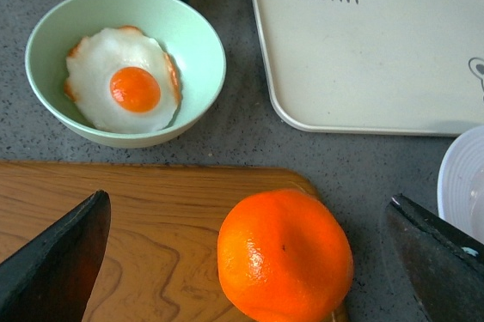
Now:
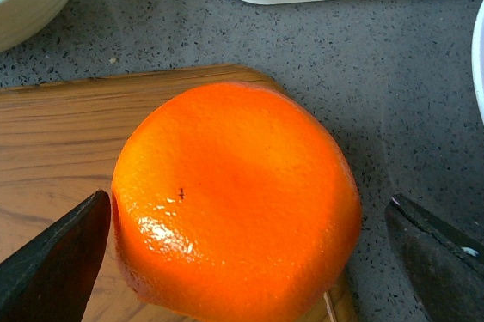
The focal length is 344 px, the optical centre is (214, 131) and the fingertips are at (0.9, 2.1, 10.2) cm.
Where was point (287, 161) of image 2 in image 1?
[327, 241]
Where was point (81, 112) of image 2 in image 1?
[195, 186]
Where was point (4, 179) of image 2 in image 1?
[150, 221]
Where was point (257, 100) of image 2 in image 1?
[313, 205]
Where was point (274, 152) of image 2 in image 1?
[321, 235]
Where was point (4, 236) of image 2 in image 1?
[149, 255]
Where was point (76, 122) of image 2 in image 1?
[192, 192]
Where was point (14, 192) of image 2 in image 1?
[155, 229]
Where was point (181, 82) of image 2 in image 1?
[255, 176]
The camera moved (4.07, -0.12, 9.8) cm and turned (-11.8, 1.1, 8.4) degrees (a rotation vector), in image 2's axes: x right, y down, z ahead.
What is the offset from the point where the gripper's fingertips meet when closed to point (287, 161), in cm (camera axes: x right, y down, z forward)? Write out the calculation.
Same point in image 1: (327, 241)
Lens distortion: small
With the camera's turn undone = (327, 241) rotated by (11.8, -1.1, -8.4) degrees = (325, 150)
Parallax in x = 325 - 287 = 38 px
Pixels from centre = 325 - 214 = 111 px
Depth = (focal length × move right - pixels from centre × move ahead) / parallax = (344 × 4.07 - 111 × 9.8) / 38 = (1400.08 - 1087.8) / 38 = 312.28 / 38 = 8.2 cm
Right of the camera = (x - centre x) × depth / focal length = (287 - 214) × 8.2 / 344 = 1.7 cm
Down from the camera = (y - centre y) × depth / focal length = (161 - 131) × 8.2 / 344 = 0.7 cm
From the fingertips = (right, down, depth) - fingertips = (1.7, 0.7, 8.2) - (0.9, 2.1, 10.2) = (0.8, -1.4, -2.0) cm
If I closed now, would that point be between the fingertips? no
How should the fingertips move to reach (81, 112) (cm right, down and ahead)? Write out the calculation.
Same point in image 1: (195, 186)
Lens distortion: small
With the camera's turn undone = (195, 186) rotated by (11.8, -1.1, -8.4) degrees = (192, 118)
Parallax in x = 192 - 81 = 111 px
Pixels from centre = 192 - 214 = -22 px
Depth = (focal length × move right - pixels from centre × move ahead) / parallax = (344 × 4.07 - (-22) × 9.8) / 111 = (1400.08 - (-215.6)) / 111 = 1615.68 / 111 = 14.6 cm
Right of the camera = (x - centre x) × depth / focal length = (81 - 214) × 14.6 / 344 = -5.6 cm
Down from the camera = (y - centre y) × depth / focal length = (112 - 131) × 14.6 / 344 = -0.8 cm
From the fingertips = (right, down, depth) - fingertips = (-5.6, -0.8, 14.6) - (0.9, 2.1, 10.2) = (-6.5, -2.9, 4.4) cm
If I closed now, would that point be between the fingertips? no
